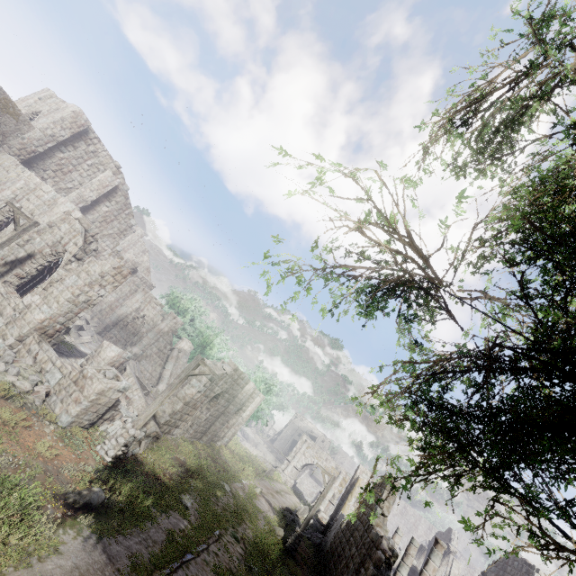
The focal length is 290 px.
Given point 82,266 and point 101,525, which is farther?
point 82,266

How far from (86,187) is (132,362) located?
15531 millimetres

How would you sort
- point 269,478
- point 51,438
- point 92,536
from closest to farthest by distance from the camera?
point 92,536
point 51,438
point 269,478

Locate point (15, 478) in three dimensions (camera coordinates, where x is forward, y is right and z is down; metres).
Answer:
(6.29, -5.95, 4.16)

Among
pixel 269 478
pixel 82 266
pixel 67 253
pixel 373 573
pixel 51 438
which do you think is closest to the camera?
pixel 51 438

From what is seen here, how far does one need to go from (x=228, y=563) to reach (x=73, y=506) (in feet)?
21.1

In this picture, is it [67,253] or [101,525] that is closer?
[101,525]

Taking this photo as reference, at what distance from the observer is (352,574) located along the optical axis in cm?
1195

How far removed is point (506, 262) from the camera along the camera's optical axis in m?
1.87

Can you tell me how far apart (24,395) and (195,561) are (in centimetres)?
807

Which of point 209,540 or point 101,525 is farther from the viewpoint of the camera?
point 209,540

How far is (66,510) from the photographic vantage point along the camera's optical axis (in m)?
7.28

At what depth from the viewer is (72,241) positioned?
15031 millimetres

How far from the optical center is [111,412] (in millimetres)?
12289

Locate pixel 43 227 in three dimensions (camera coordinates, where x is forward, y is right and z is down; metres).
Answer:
(15.32, -13.00, -3.23)

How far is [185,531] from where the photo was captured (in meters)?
10.4

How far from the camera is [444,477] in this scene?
3.43 m

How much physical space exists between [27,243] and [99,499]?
13717 mm

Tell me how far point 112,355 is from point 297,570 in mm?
15349

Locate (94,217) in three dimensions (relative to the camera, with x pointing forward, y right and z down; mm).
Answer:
(27031, -18204, -6631)

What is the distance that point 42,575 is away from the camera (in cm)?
541

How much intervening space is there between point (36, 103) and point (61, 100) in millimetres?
1958

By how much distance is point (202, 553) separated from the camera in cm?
1009
